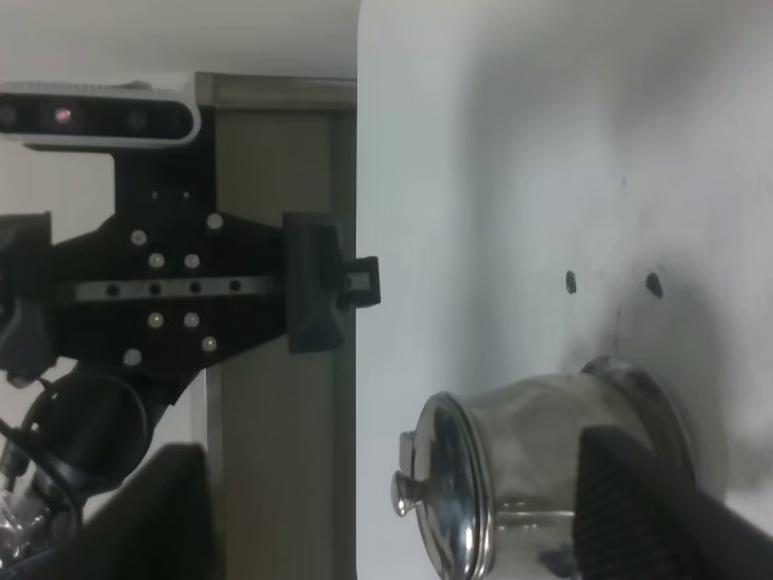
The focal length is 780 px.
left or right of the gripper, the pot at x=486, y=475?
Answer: right
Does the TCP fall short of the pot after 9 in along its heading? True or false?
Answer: false
